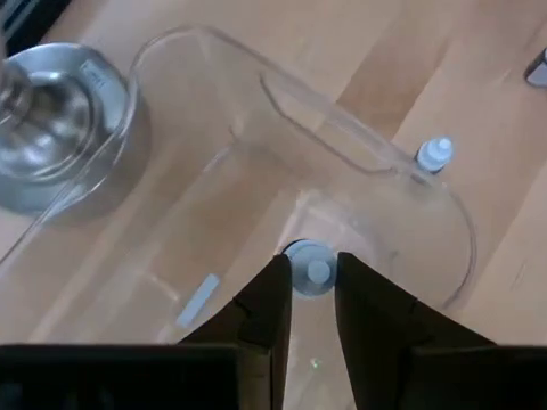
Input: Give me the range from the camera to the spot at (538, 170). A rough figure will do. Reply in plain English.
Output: The estimated depth of the spot at (538, 170) from the camera is 25 cm.
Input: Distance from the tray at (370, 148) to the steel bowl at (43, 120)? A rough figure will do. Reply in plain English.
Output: A string stretched from the steel bowl at (43, 120) to the tray at (370, 148) would measure 22 cm.
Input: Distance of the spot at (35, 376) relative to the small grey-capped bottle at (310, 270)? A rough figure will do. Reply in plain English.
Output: The Euclidean distance from the small grey-capped bottle at (310, 270) to the spot at (35, 376) measures 7 cm.
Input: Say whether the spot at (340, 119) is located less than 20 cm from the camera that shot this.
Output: no
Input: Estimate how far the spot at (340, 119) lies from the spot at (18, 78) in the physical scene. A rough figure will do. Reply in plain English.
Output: The actual distance between the spot at (18, 78) and the spot at (340, 119) is close to 20 cm.
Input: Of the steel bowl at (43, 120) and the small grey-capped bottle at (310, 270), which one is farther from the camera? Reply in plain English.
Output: Between the small grey-capped bottle at (310, 270) and the steel bowl at (43, 120), the more distant from the lens is the steel bowl.
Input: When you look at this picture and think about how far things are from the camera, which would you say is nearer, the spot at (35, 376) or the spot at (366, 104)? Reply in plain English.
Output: In this photo, of the spot at (35, 376) and the spot at (366, 104), the one closer to the camera is the spot at (35, 376).
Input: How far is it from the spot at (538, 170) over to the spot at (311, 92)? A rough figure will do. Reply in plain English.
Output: distance from the spot at (538, 170) to the spot at (311, 92) is roughly 17 cm
